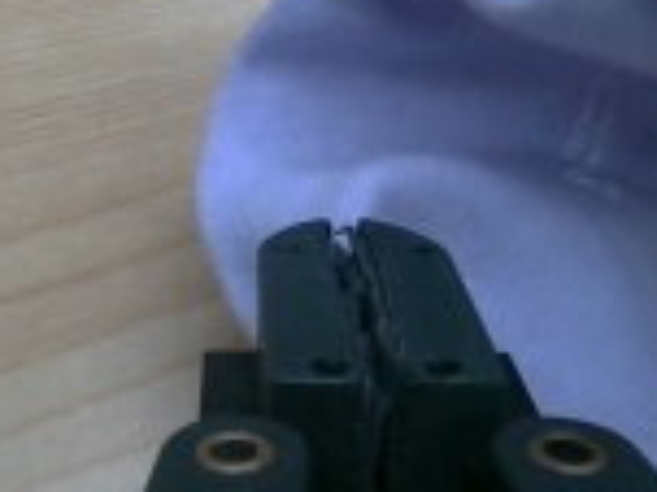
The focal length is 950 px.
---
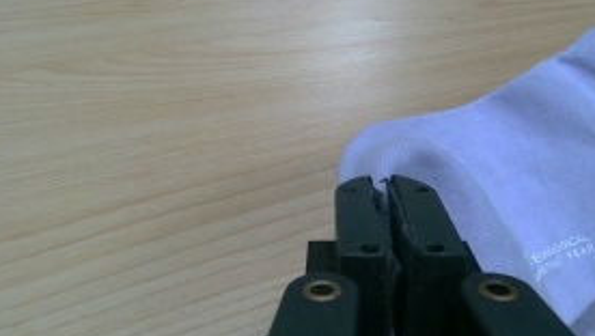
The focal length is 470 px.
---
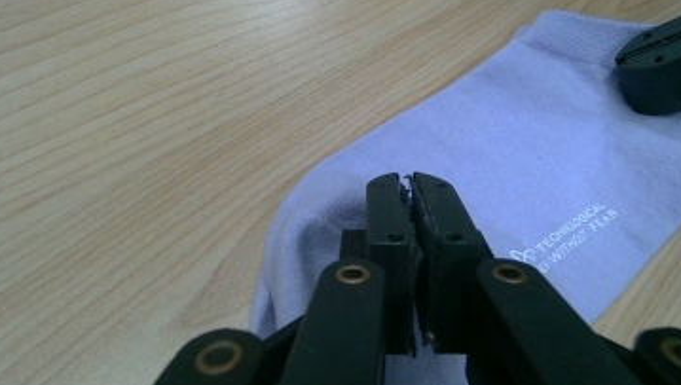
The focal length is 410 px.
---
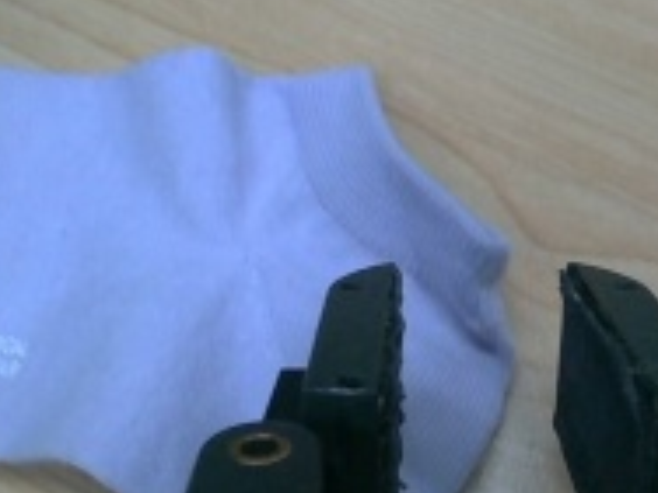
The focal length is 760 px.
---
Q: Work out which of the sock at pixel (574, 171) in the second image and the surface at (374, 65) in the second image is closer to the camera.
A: the sock at pixel (574, 171) in the second image
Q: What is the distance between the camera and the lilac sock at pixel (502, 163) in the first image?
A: 154 mm
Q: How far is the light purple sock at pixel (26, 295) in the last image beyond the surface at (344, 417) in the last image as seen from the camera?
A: 53 mm
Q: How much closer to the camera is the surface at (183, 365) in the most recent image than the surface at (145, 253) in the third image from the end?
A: 86 mm
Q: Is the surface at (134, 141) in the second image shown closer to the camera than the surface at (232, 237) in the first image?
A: no
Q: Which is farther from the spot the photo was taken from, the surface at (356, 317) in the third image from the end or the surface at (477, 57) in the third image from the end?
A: the surface at (477, 57) in the third image from the end
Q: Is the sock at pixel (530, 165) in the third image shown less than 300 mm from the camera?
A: yes
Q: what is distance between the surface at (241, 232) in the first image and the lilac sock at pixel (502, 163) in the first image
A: 55 mm
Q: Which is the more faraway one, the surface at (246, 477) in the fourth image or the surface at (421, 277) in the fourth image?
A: the surface at (421, 277) in the fourth image
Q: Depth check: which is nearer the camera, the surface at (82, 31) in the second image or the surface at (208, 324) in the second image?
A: the surface at (208, 324) in the second image
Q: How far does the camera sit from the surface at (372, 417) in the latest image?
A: 71 mm
